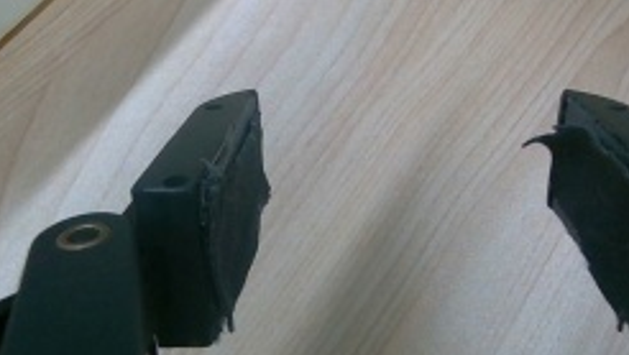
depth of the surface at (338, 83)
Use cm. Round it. 17 cm
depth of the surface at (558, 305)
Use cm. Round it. 15 cm
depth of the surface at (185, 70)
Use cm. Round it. 17 cm
